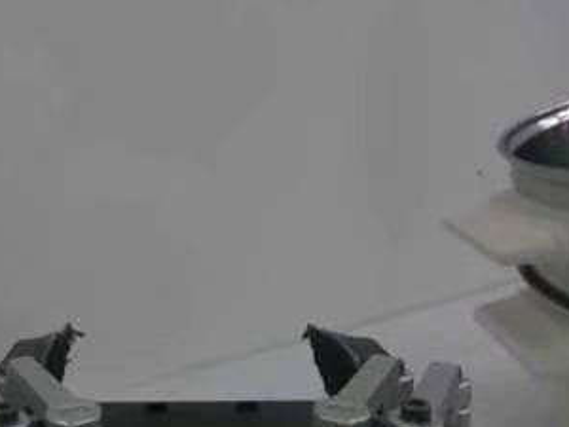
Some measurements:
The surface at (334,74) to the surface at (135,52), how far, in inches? 7.9 in
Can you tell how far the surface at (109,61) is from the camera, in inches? 23.2 in
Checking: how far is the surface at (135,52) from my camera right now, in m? 0.594 m
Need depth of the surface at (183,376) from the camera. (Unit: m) 0.677 m
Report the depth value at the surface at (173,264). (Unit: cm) 65.7 cm
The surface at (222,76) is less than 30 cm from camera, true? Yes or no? No
